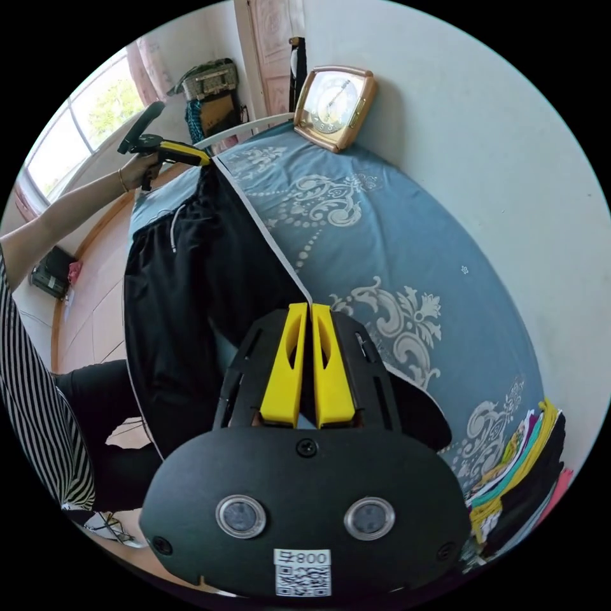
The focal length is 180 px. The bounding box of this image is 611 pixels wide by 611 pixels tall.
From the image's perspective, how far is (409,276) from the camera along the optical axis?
308 millimetres

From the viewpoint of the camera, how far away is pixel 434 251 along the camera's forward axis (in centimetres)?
32.2

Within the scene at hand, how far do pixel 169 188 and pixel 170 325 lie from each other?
592mm

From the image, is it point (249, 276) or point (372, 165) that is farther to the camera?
point (372, 165)

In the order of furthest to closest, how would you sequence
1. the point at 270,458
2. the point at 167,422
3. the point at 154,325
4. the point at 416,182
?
the point at 416,182, the point at 154,325, the point at 167,422, the point at 270,458

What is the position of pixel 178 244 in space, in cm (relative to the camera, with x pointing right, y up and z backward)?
(-30.8, 15.8, -34.4)

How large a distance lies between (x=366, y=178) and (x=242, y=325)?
492 millimetres

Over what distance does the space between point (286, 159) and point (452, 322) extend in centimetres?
64.1

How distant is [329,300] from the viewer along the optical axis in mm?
304

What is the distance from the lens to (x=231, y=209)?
1.196 ft

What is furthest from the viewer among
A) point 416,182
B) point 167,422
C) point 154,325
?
point 416,182

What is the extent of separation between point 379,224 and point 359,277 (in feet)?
0.485

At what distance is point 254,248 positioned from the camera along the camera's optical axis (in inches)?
13.09

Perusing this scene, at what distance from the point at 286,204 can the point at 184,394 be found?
0.456 metres

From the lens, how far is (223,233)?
353mm

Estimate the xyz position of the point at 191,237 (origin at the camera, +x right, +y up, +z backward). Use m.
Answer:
(-0.264, 0.167, -0.338)

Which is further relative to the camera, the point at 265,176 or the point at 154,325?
the point at 265,176

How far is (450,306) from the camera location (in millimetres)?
284

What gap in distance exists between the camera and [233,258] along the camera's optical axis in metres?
0.330

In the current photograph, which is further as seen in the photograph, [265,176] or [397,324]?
[265,176]

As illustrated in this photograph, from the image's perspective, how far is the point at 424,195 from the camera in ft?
1.243

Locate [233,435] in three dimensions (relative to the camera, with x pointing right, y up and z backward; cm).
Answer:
(-2.3, -4.0, -4.6)

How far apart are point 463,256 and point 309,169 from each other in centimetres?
47.5
